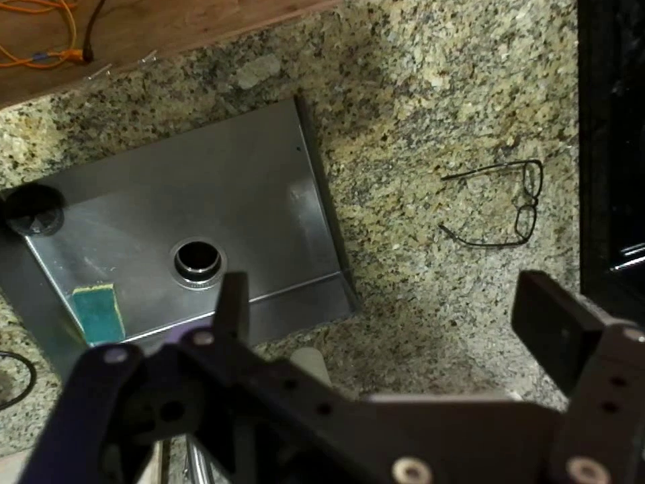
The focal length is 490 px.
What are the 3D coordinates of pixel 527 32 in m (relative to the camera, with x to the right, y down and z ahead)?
(0.281, -0.288, 0.698)

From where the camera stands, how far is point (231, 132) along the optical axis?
808 millimetres

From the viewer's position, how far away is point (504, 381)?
83.0cm

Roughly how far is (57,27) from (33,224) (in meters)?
0.716

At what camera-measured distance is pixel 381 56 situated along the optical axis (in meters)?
0.669

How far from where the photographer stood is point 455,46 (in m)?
0.685

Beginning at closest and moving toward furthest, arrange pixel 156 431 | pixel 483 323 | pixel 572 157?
pixel 156 431 → pixel 572 157 → pixel 483 323

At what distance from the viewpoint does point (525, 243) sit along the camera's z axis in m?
0.862

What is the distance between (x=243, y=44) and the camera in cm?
62.5

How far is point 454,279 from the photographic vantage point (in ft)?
2.829

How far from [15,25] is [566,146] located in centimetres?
130.4

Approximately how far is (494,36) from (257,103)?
1.106 feet

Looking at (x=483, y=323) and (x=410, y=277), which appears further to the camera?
(x=483, y=323)

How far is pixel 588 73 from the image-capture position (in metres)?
0.741

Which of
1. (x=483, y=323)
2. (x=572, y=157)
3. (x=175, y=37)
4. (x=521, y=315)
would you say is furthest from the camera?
(x=175, y=37)

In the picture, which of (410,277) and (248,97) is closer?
(248,97)

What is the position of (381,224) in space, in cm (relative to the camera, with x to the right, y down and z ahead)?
(9.1, -2.8, 78.2)

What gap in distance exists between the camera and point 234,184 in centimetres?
86.0

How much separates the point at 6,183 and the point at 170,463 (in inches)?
19.57

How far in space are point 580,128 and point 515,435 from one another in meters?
0.814

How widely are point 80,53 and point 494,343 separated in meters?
1.211

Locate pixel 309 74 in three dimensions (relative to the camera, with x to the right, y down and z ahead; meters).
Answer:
(-0.018, -0.224, 0.658)

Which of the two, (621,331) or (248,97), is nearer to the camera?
(621,331)
